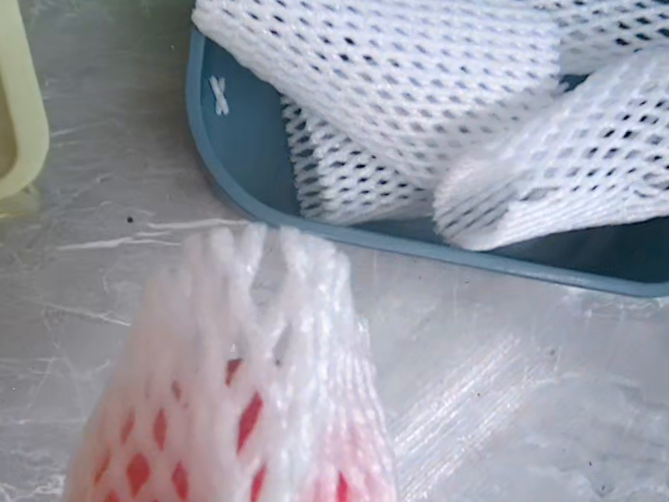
Can you measure the point at (654, 458) to the point at (477, 120)?
(a) 11.1 centimetres
(b) 20.1 centimetres
b
Which is further into the scene, the point at (252, 76) or the point at (477, 120)?
(a) the point at (477, 120)
(b) the point at (252, 76)
b
Estimate depth: the point at (190, 192).
(a) 43.3 centimetres
(b) 28.8 centimetres
(c) 65.2 centimetres
(d) 19.2 centimetres
b
At what distance from the camera does the point at (654, 458) appear?
(a) 34.9 centimetres
(b) 73.1 centimetres
(c) 16.6 centimetres
a
I'm checking: the point at (243, 152) further than 67 centimetres from the camera?
(a) Yes
(b) No
b
Is the point at (509, 339) set back farther from the camera than the point at (121, 143)?
(a) No
(b) Yes
b
